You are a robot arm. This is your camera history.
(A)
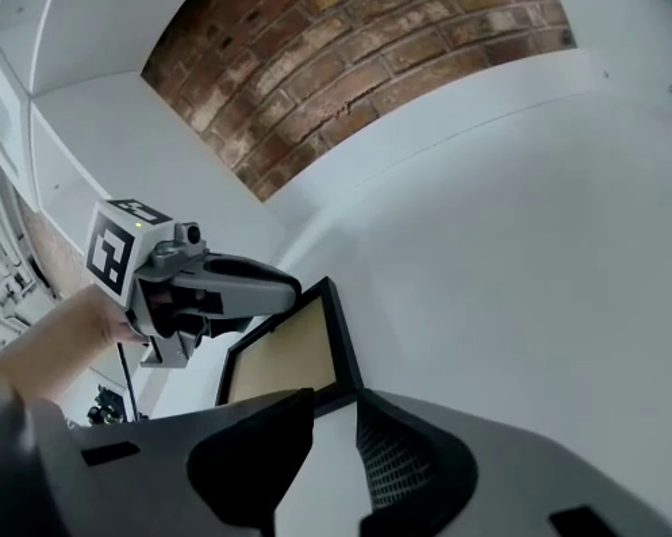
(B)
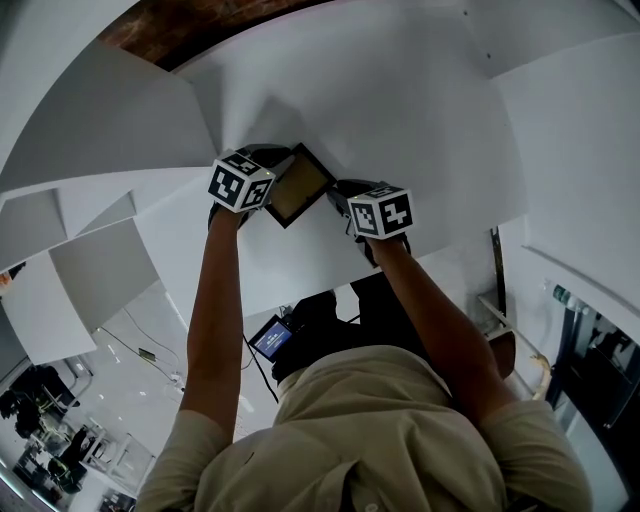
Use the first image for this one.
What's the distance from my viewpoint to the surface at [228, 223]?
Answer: about 33.5 cm
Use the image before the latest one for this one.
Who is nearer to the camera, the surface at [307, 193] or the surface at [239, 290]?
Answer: the surface at [239, 290]
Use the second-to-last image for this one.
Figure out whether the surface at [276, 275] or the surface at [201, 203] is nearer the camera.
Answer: the surface at [276, 275]
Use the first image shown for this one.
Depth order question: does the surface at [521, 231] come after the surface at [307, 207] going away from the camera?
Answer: no
